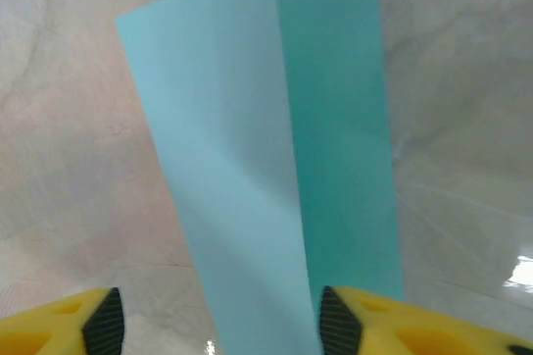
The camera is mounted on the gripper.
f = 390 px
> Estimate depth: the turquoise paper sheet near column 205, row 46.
0.147 m.
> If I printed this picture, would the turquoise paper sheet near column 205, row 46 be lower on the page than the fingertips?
No.
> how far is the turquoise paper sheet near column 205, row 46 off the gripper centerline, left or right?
0.006 m left.
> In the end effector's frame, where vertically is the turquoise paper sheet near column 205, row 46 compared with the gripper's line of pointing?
0.047 m up.
